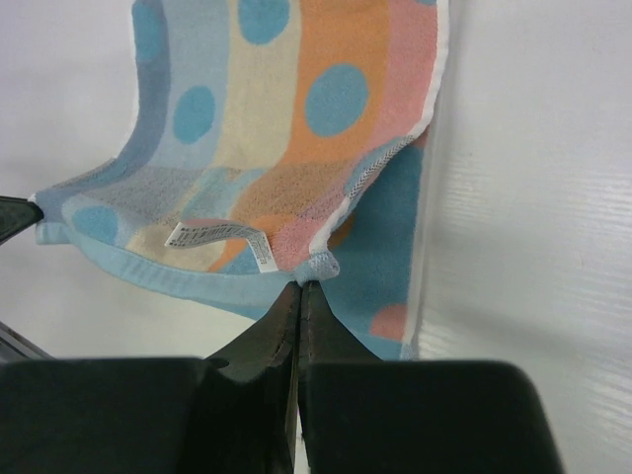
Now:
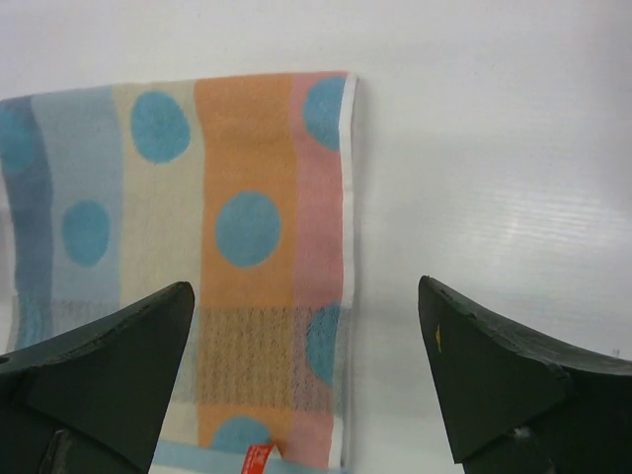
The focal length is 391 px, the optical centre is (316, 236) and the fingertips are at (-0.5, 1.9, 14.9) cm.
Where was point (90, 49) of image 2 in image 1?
out of view
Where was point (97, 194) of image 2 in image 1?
[206, 78]
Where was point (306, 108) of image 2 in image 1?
out of view
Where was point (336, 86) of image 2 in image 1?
out of view
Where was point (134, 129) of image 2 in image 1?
[241, 14]
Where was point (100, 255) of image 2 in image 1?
[203, 132]
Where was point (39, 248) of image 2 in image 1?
[152, 128]
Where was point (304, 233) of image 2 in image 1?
[390, 98]
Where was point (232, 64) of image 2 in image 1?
out of view
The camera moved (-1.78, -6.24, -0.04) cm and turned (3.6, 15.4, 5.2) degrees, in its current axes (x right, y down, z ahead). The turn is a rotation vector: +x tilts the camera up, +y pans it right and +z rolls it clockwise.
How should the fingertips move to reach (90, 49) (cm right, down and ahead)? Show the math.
In image 1: out of view, so can't triangulate
Depth by eye ~ 28.2 cm
Right of the camera ~ -16.5 cm
Down from the camera ~ -13.6 cm
From the fingertips = (right, down, depth) - fingertips = (-16.5, -13.6, 28.2) - (-0.5, 1.9, 14.9) = (-16.0, -15.5, 13.3) cm
If I closed now, would that point be between the fingertips? no
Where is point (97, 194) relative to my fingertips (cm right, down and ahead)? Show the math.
In image 1: (206, 78)
Lens distortion: small
With the camera's turn undone = (206, 78) rotated by (-3.6, -15.4, -5.2) degrees = (69, 105)
Parallax in y = 105 - 194 = -89 px
Pixels from centre = 105 - 236 = -131 px
Depth = (focal length * move down - pixels from centre * move ahead) / parallax = (391 * (-6.24) - (-131) * (-0.04)) / (-89) = (-2439.84 - 5.24) / (-89) = -2445.08 / (-89) = 27.5 cm
Right of the camera ~ -15.6 cm
Down from the camera ~ -3.0 cm
From the fingertips = (right, down, depth) - fingertips = (-15.6, -3.0, 27.5) - (-0.5, 1.9, 14.9) = (-15.1, -4.9, 12.6) cm
If I closed now, would that point be between the fingertips? no
